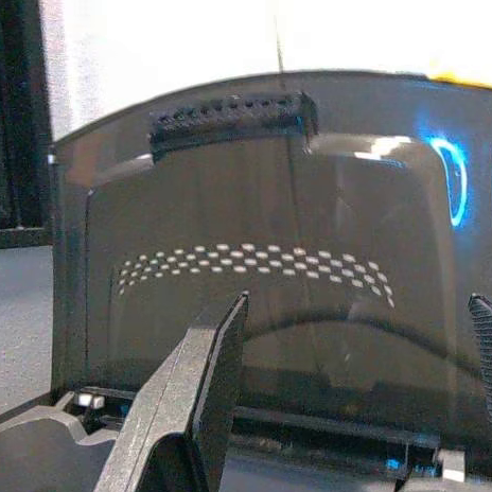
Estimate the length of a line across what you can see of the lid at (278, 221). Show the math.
Actual size ≈ 27.4 cm
Endpoints: (267, 409), (288, 73)
Size in the image = √((288 - 267)² + (409 - 73)²) = 337 px
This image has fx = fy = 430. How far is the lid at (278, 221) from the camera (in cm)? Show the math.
Depth = focal length × actual size / size in the image = 430 × 27.4 / 337 = 35.0 cm
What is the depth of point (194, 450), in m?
0.070
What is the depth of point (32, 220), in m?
0.581
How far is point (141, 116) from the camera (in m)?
0.388
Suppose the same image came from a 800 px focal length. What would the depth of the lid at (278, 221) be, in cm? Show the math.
Depth = focal length × actual size / size in the image = 800 × 27.4 / 337 = 65.0 cm
